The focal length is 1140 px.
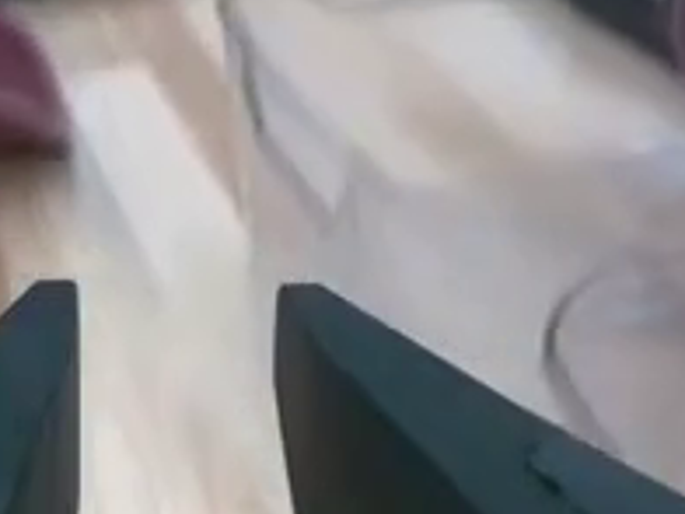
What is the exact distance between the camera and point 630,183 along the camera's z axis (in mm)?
490

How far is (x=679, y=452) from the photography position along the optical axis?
37.5 centimetres

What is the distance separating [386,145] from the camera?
50.4 centimetres

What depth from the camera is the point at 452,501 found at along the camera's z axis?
73 mm

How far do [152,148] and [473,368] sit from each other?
0.575 ft

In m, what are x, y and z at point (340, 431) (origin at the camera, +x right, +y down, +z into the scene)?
(-0.001, 0.013, 0.090)

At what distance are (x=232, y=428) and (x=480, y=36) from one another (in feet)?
0.972

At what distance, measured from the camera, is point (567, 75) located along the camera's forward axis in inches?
22.14

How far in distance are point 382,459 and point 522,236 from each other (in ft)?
1.252

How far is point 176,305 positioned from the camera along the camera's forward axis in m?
0.410

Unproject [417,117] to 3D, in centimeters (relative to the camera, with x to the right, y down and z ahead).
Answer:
(3.1, -6.3, 52.4)

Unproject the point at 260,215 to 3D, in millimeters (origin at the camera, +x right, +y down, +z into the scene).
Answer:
(-33, -16, 451)

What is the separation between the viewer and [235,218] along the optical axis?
0.454 meters

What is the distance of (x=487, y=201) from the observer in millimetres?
474

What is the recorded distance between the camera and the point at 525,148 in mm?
506

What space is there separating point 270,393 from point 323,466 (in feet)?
0.942

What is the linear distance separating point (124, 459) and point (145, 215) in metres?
0.129
